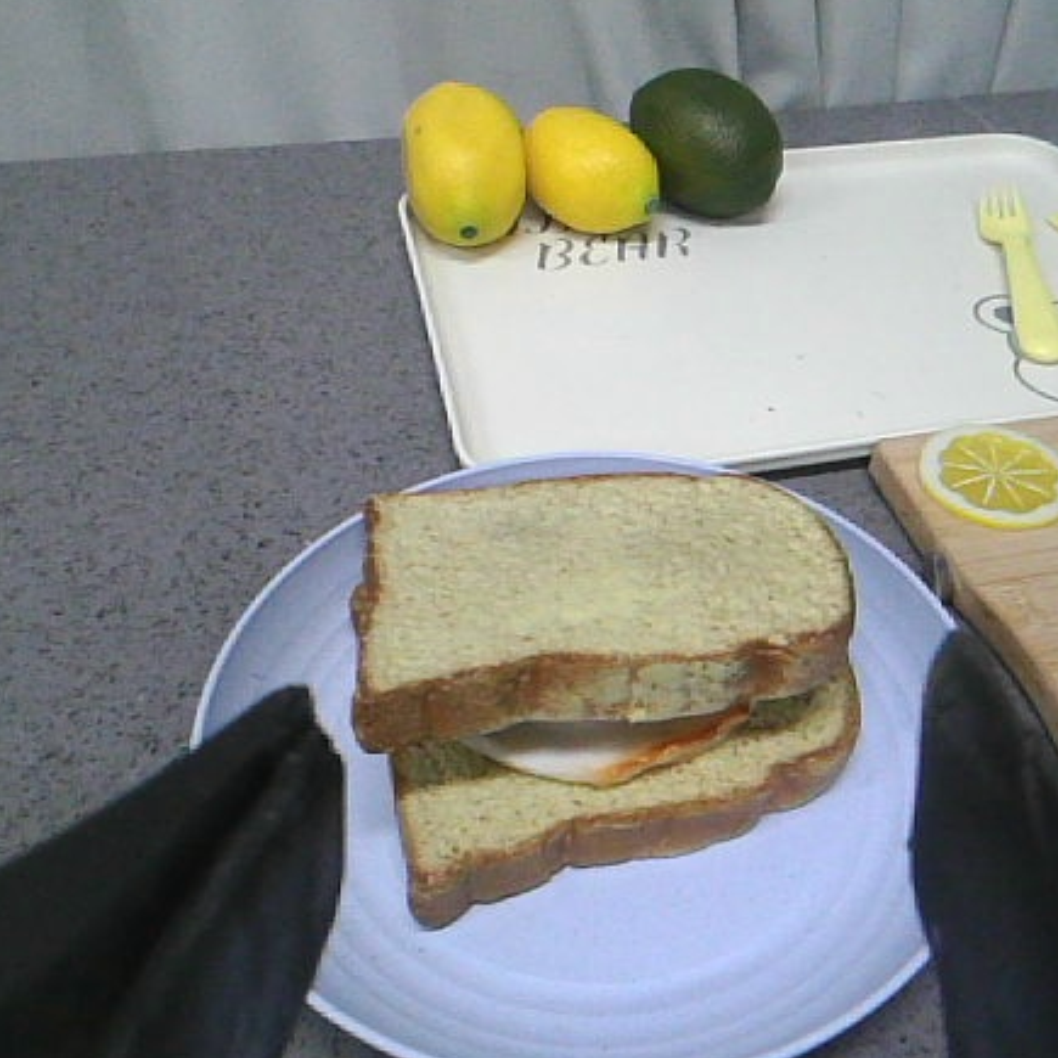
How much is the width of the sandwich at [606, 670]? I'd estimate 13.4 centimetres.
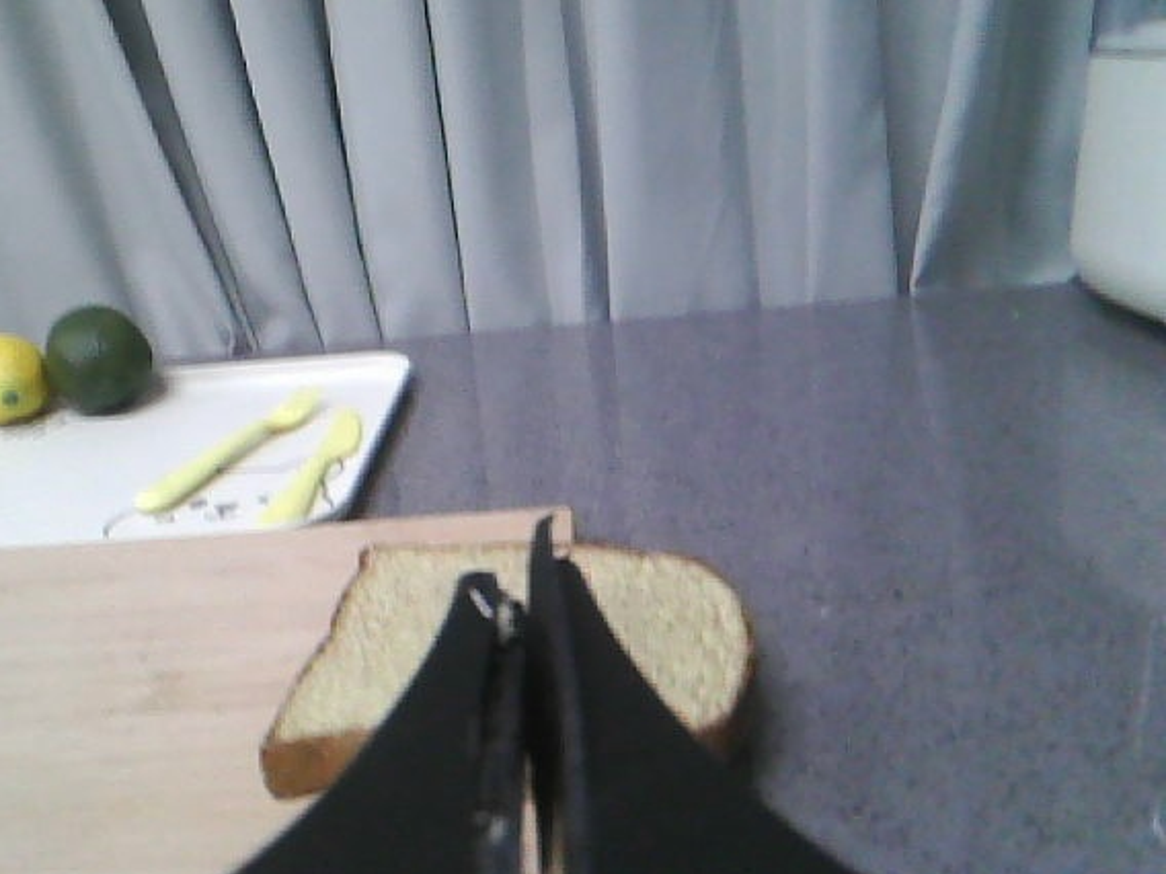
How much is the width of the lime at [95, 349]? I'd estimate 7.1 centimetres.
